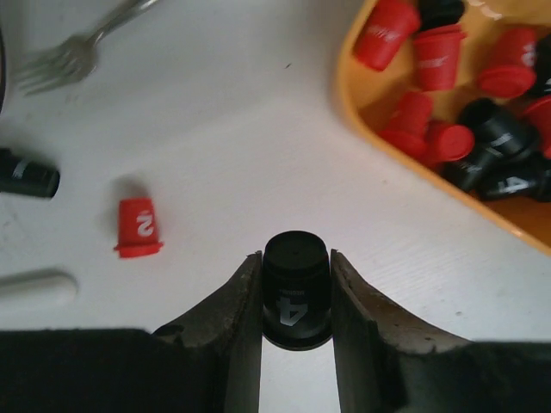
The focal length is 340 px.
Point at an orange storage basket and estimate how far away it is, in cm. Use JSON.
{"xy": [362, 129], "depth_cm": 21.0}
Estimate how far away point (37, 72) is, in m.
0.244
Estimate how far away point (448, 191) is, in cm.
22.2
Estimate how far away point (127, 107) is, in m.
0.257
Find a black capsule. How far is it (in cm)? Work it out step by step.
Location: (295, 284)
Opposite edges: (295, 230), (297, 350)
Size in the image = √((297 - 295)² + (350 - 230)²) = 120 px
Physical size ≈ 4.7 cm
Depth = focal length × physical size / size in the image = 340 × 4.7 / 120 = 13.3 cm
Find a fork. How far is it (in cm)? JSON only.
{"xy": [77, 52], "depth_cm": 24.5}
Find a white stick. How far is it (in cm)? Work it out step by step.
Location: (34, 288)
Opposite edges: (36, 271), (40, 307)
Size in the image = √((40 - 36)² + (307 - 271)²) = 36 px
Physical size ≈ 3.0 cm
Depth = focal length × physical size / size in the image = 340 × 3.0 / 36 = 28.3 cm
